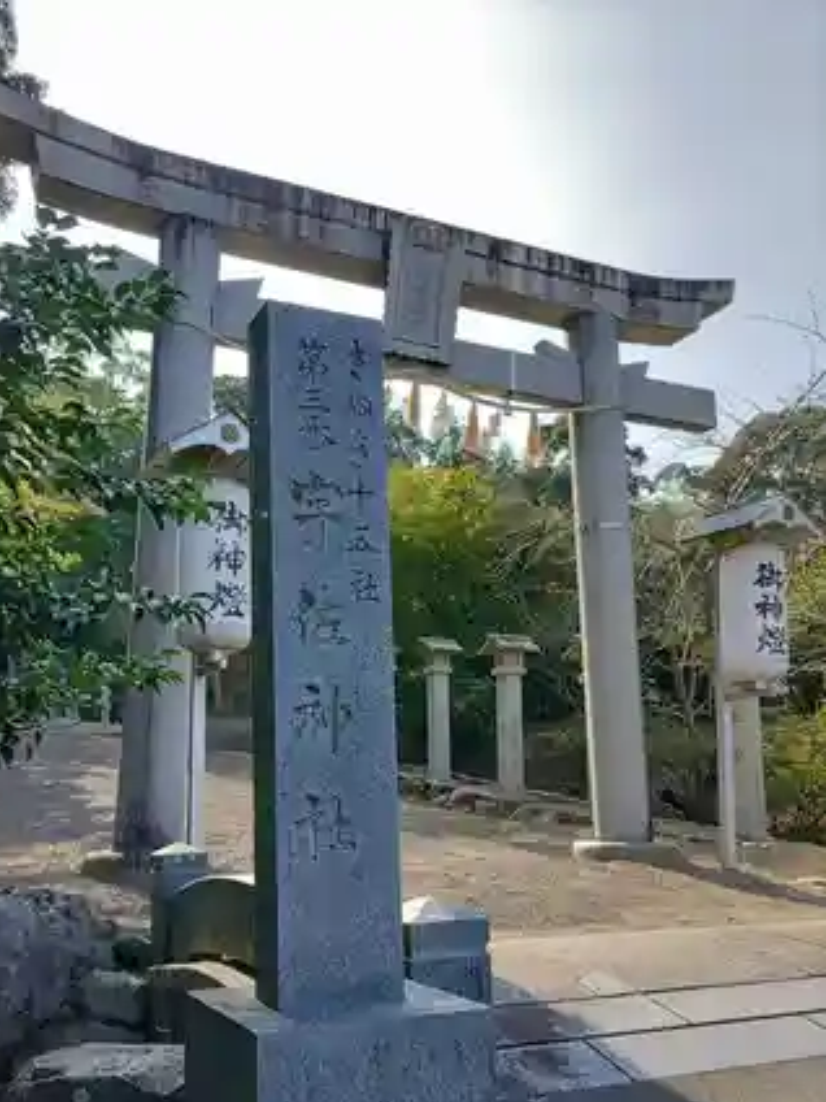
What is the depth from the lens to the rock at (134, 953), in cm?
444.9
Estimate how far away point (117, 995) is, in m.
3.949
